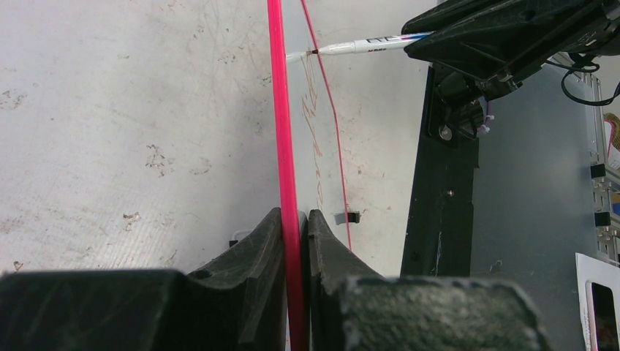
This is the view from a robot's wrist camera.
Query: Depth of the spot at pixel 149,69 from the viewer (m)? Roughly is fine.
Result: 0.37 m
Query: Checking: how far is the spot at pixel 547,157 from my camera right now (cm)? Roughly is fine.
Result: 67 cm
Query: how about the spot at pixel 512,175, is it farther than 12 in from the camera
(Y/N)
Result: Y
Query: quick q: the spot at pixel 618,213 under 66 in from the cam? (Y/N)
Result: Y
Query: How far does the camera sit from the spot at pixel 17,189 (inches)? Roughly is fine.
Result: 12 in
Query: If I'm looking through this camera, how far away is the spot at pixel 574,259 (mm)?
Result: 628 mm
